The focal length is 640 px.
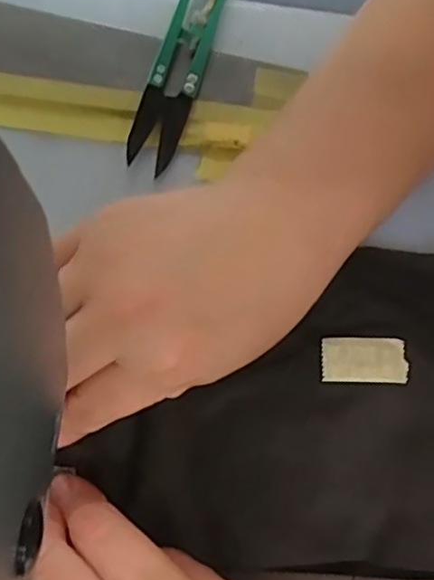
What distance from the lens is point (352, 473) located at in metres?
0.249

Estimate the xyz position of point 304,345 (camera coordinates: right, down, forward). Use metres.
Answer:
(0.036, 0.023, 0.261)

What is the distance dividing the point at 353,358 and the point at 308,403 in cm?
2.6

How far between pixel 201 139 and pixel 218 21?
0.193 feet

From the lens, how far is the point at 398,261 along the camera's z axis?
274mm

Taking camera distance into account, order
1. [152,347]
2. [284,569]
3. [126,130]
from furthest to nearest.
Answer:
[126,130], [284,569], [152,347]

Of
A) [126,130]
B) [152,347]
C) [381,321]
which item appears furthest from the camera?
[126,130]

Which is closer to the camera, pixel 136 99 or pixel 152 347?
pixel 152 347

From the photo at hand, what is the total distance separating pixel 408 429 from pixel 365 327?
46 millimetres

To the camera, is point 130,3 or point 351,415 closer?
point 351,415

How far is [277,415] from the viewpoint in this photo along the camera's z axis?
0.833 ft

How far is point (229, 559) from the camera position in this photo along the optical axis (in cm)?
23.3

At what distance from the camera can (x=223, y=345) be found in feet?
0.693

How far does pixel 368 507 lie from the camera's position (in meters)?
0.245

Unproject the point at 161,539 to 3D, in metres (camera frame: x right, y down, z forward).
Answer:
(-0.021, 0.094, 0.233)

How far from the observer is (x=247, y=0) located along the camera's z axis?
314 mm

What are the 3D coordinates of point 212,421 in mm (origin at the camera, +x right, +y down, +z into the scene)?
(-2, 53, 251)

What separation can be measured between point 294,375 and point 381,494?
0.059 metres

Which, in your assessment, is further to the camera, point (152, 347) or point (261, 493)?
point (261, 493)

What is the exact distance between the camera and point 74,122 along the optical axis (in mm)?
293

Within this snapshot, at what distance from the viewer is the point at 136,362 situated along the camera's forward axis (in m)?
0.203

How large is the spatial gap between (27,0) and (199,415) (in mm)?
205

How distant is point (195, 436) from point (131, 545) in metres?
0.060
